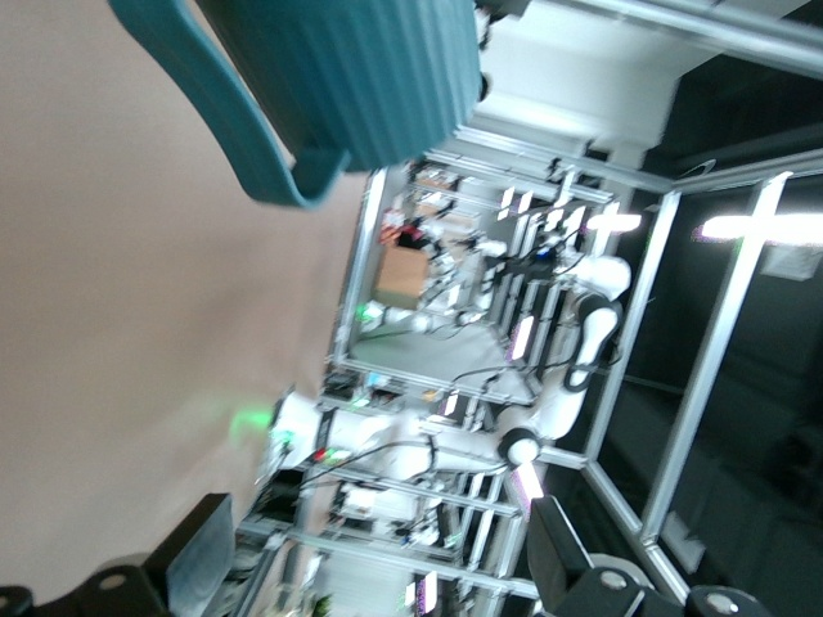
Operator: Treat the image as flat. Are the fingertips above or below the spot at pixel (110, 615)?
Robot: above
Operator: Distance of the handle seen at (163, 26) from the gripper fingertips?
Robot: 14.5cm
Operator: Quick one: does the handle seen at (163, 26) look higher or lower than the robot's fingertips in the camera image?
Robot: higher
